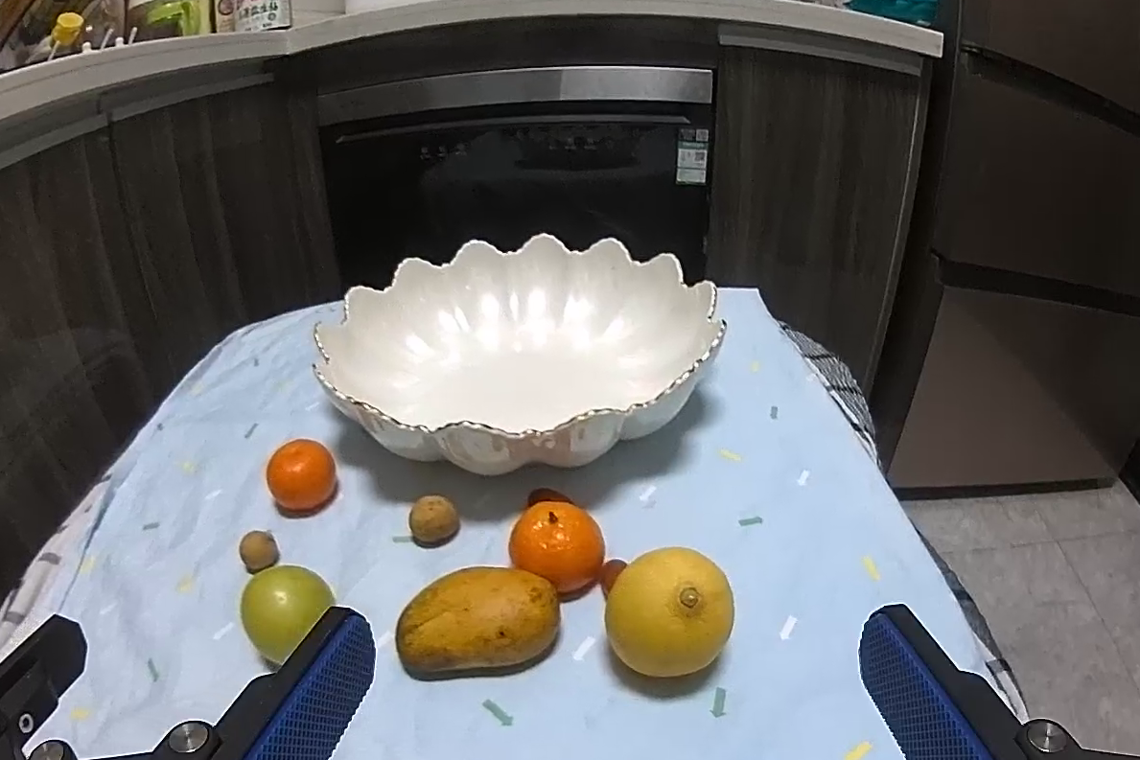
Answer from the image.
1. Going sideways from the left border of the picture to the green fruit near x=285, y=602, would the path cross the yellow lemon's horizontal position?
no
2. If this picture were rotated 180 degrees, would the yellow lemon end up to the left or right of the green fruit near x=285, y=602?
left
